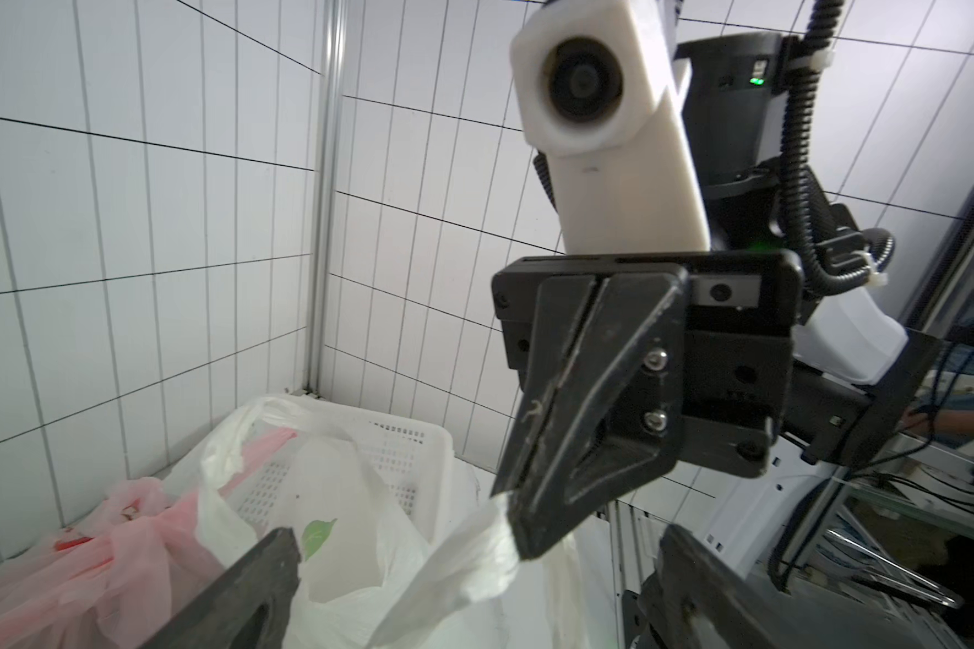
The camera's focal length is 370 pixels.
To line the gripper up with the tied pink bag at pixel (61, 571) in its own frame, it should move 10.9 inches to the left and 6.5 inches down.
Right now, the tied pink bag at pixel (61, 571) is 13.2 inches from the gripper tips.
